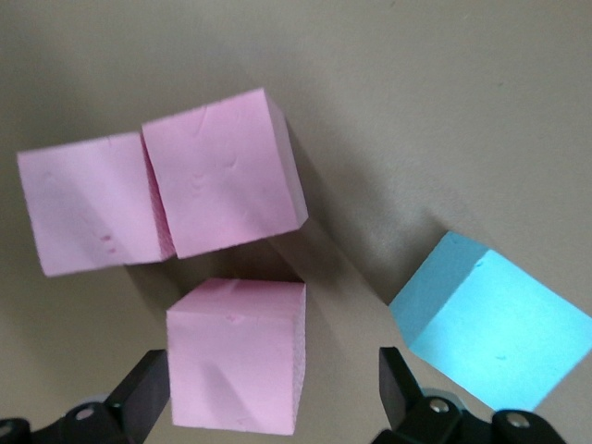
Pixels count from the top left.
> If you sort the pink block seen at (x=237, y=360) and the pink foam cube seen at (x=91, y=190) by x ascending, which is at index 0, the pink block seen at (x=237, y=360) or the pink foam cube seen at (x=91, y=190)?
the pink foam cube
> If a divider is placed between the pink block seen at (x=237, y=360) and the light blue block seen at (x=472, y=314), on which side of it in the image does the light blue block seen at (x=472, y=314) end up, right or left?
right
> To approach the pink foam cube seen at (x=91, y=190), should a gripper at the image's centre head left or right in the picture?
left
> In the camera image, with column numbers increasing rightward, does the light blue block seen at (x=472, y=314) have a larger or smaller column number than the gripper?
larger
